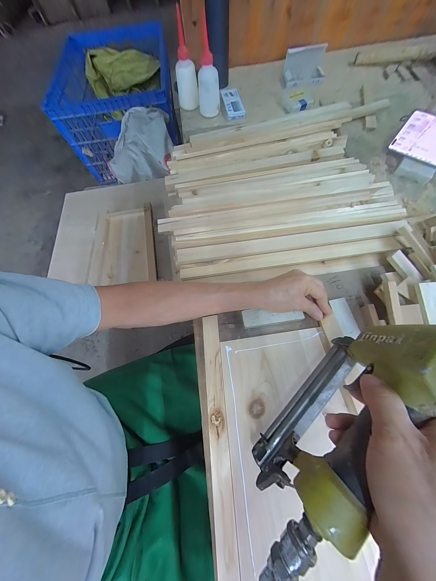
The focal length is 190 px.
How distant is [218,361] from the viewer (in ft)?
1.027

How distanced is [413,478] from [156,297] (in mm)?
291

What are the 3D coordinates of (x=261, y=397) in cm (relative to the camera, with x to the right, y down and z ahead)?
(6.8, 16.6, 29.0)

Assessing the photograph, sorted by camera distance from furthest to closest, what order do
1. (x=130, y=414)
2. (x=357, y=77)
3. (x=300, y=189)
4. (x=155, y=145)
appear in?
1. (x=155, y=145)
2. (x=357, y=77)
3. (x=300, y=189)
4. (x=130, y=414)

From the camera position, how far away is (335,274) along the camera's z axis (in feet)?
1.201

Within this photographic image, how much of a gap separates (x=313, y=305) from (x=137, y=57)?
1.888 metres

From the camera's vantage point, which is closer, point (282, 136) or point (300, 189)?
point (300, 189)

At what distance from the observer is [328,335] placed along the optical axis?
31.7cm

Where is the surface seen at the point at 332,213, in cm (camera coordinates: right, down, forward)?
(22.8, -15.3, 37.3)

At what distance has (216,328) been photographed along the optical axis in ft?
1.099

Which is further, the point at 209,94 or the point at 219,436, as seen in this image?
the point at 209,94

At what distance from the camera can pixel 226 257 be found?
0.365m

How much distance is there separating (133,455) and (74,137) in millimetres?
1573

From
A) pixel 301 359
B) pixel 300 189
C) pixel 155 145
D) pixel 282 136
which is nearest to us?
pixel 301 359

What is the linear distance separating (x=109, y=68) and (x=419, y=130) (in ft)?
6.206

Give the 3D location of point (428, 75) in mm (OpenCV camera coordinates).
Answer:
(654, -666, 580)

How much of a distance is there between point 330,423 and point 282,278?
0.625ft

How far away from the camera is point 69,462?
0.606 feet

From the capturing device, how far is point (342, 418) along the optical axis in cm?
18.6

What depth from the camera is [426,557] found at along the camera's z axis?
0.098m

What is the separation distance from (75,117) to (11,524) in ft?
4.948

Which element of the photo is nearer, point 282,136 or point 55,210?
point 282,136

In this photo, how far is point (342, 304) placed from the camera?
1.091 feet
